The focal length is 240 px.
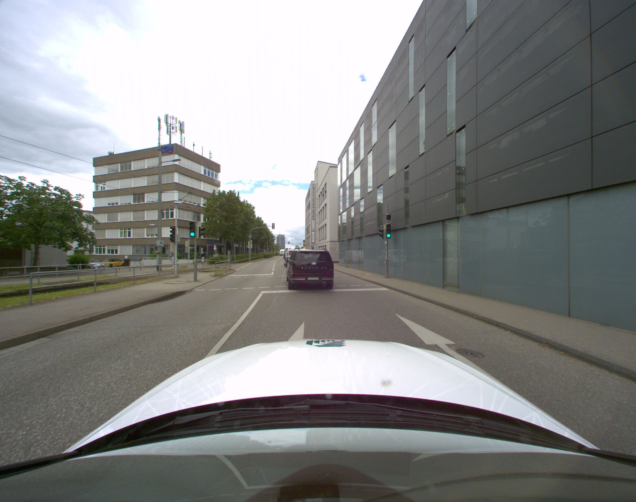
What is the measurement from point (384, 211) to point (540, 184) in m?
9.77

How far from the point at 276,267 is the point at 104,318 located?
62.7 feet

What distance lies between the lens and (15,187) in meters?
16.8

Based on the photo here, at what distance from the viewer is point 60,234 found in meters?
20.1

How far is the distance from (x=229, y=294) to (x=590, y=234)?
34.1 feet

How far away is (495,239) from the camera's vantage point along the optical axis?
292 inches

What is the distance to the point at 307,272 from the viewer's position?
8755mm

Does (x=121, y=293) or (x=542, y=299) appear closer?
(x=542, y=299)

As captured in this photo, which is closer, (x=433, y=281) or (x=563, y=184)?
(x=563, y=184)

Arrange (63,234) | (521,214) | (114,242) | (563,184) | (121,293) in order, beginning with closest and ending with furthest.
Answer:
(563,184), (521,214), (121,293), (63,234), (114,242)

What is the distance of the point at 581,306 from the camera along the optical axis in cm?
523

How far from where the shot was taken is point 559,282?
5.66m

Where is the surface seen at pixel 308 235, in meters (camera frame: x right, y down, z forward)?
(-4.25, -4.18, 73.48)

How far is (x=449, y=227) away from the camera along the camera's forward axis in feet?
31.6

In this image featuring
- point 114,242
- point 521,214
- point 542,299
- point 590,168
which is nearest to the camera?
point 590,168

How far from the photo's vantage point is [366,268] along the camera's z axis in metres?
19.8

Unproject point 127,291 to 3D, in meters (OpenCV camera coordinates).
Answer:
(-7.79, 1.67, 9.49)

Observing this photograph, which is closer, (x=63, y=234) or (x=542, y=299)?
(x=542, y=299)

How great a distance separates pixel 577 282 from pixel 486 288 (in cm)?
250

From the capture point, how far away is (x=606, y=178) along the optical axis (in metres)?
4.72

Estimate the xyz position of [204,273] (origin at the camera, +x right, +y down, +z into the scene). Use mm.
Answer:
(-9619, 1946, 19364)

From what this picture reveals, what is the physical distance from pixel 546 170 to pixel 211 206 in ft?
134

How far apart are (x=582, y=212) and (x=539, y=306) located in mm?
2430
